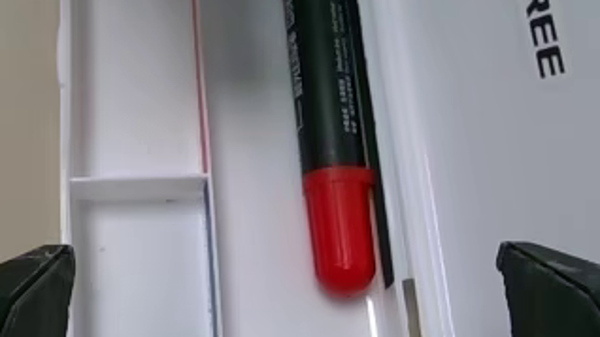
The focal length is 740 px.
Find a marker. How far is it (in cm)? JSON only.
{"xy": [340, 181], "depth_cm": 19.9}
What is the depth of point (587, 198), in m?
0.16
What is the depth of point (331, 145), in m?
0.20
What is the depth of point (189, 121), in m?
0.21
